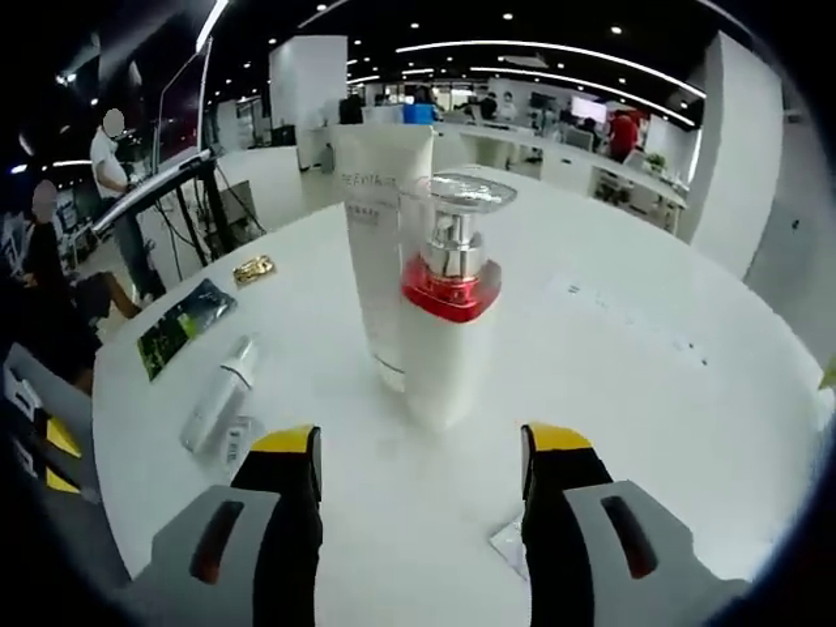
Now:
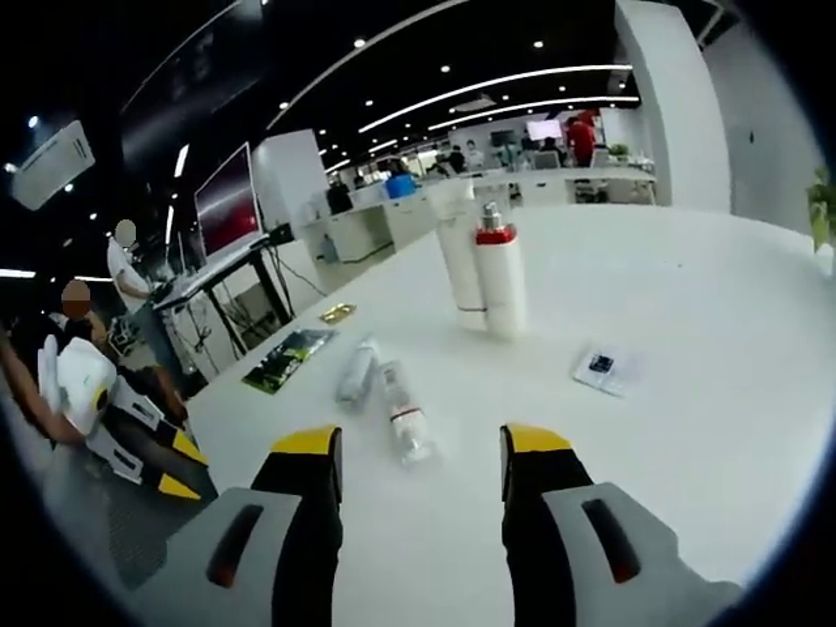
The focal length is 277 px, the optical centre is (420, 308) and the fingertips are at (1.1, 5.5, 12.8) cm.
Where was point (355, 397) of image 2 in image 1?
[198, 450]
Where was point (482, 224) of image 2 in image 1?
[428, 253]
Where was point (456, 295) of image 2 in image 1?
[372, 332]
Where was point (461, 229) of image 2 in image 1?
[386, 237]
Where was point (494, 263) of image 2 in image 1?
[429, 341]
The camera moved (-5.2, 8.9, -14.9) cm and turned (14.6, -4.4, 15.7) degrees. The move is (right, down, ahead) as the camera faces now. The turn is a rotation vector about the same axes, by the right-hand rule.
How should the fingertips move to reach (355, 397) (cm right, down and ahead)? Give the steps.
Same point in image 1: (198, 450)
Lens distortion: too large to triangulate
Depth ≈ 25.8 cm
Right of the camera ≈ -6.3 cm
Down from the camera ≈ 8.8 cm
From the fingertips = (right, down, depth) - fingertips = (-6.3, 8.8, 25.8) - (1.1, 5.5, 12.8) = (-7.4, 3.3, 13.0) cm
Between the fingers? no
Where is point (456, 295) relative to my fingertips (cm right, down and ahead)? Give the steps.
Same point in image 1: (372, 332)
Lens distortion: small
With the camera's turn undone = (372, 332) rotated by (-14.6, 4.4, -15.7) degrees = (410, 415)
Shift in y = 415 - 295 = 120 px
Pixels from centre = 415 - 308 = 107 px
Depth = (focal length * move down - pixels from centre * move ahead) / shift = (277 * 8.9 - 107 * (-14.9)) / 120 = (2465.3 - (-1594.3)) / 120 = 4059.6 / 120 = 33.8 cm
Right of the camera = (x - centre x) * depth / focal length = (456 - 420) * 33.8 / 277 = 4.4 cm
Down from the camera = (y - centre y) * depth / focal length = (295 - 308) * 33.8 / 277 = -1.6 cm
From the fingertips = (right, down, depth) - fingertips = (4.4, -1.6, 33.8) - (1.1, 5.5, 12.8) = (3.3, -7.1, 21.0) cm
Between the fingers? no
